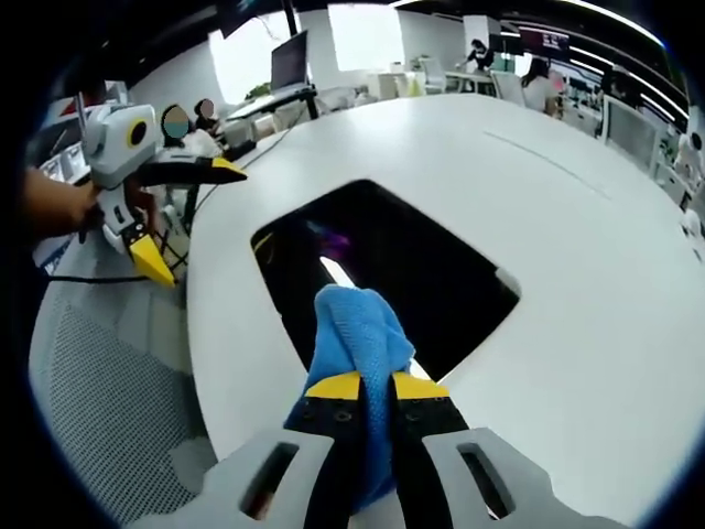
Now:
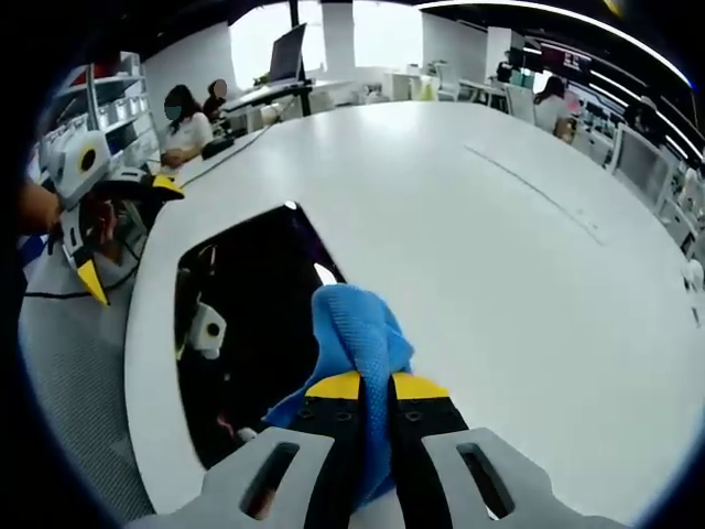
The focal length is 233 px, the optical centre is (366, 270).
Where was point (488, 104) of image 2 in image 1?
[475, 92]
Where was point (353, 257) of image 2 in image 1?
[432, 212]
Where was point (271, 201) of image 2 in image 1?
[332, 181]
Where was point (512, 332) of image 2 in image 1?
[561, 252]
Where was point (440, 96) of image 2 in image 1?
[427, 90]
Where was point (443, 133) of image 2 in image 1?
[456, 121]
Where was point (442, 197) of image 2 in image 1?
[479, 168]
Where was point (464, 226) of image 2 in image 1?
[503, 186]
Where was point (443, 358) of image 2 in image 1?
[525, 271]
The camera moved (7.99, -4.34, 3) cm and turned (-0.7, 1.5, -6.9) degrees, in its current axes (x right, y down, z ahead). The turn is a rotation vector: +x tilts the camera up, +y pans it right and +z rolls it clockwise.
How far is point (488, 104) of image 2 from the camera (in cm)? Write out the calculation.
Same point in image 1: (475, 92)
Lens distortion: too large to triangulate
Depth ≈ 244.0 cm
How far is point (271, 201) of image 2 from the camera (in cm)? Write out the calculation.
Same point in image 1: (332, 181)
Lens distortion: too large to triangulate
Depth ≈ 26.6 cm
